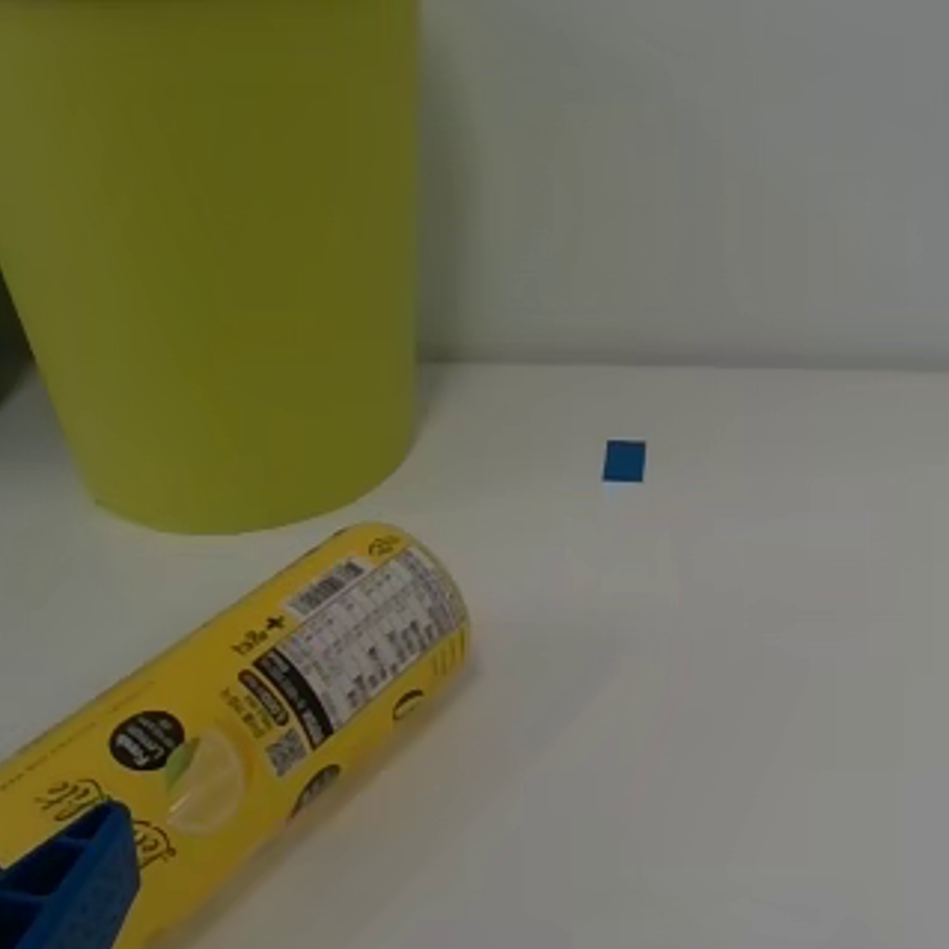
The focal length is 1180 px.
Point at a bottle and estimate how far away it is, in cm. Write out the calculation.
Position in the image: (215, 724)
Opposite edges: (131, 675), (260, 842)
Span in pixels = sqrt((260 - 131)**2 + (842 - 675)**2) = 211 px
True span ~ 6.0 cm
Distance from the camera = focal length * true span / span in pixels = 1180 * 6.0 / 211 = 33.6 cm
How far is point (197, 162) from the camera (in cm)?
41.1
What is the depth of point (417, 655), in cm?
37.7
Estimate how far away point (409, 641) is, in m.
0.375
